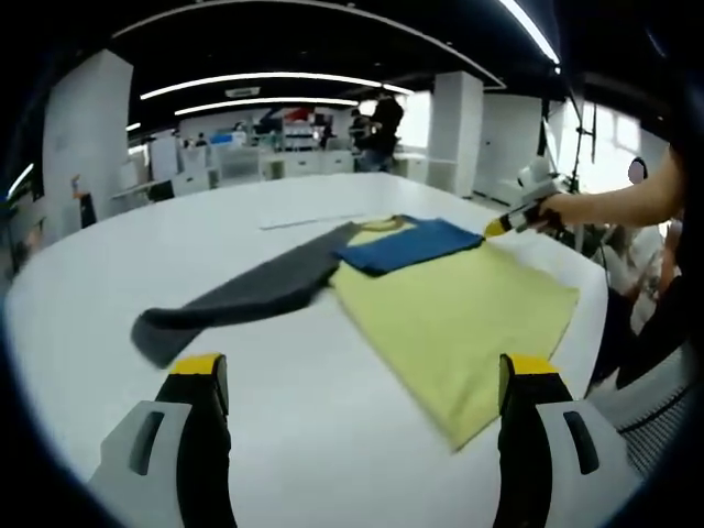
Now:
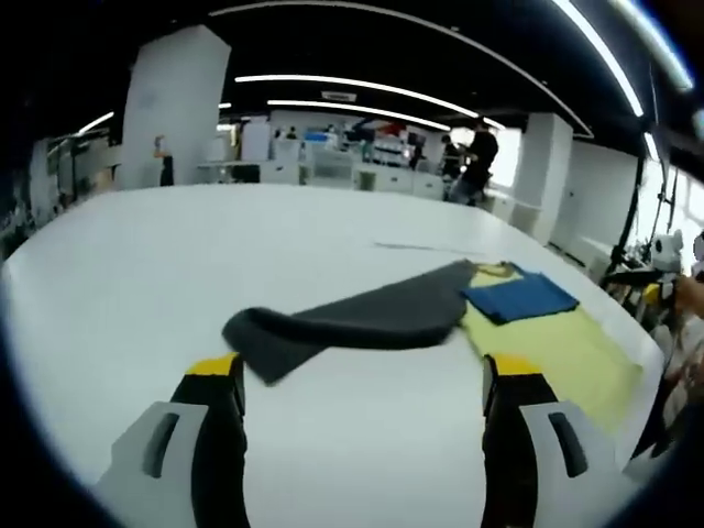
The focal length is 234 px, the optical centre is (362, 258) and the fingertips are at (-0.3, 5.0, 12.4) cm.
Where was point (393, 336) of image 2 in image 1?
[254, 307]
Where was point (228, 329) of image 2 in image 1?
[133, 333]
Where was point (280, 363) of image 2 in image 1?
[169, 351]
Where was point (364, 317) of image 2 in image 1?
[233, 296]
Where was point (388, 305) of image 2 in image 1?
[256, 280]
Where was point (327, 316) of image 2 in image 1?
[204, 302]
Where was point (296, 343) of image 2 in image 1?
[181, 331]
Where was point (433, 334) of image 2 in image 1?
[296, 298]
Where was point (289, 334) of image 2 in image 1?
[175, 325]
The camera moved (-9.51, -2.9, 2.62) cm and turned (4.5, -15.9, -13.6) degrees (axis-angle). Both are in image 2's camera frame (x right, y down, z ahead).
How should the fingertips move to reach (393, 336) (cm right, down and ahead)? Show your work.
In image 1: (254, 307)
Lens distortion: too large to triangulate
Depth by eye ≈ 23.8 cm
Right of the camera ≈ 3.3 cm
Down from the camera ≈ 8.3 cm
From the fingertips = (right, down, depth) − fingertips = (3.3, 8.3, 23.8) − (-0.3, 5.0, 12.4) = (3.6, 3.3, 11.4) cm
Is that point where the fingertips would close? no
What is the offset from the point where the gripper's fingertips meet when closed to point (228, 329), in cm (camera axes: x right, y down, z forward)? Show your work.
In image 1: (133, 333)
Lens distortion: too large to triangulate
Depth by eye ≈ 20.6 cm
Right of the camera ≈ -13.9 cm
Down from the camera ≈ 7.4 cm
From the fingertips = (right, down, depth) − fingertips = (-13.9, 7.4, 20.6) − (-0.3, 5.0, 12.4) = (-13.6, 2.4, 8.2) cm
Is that point where the fingertips would close? no
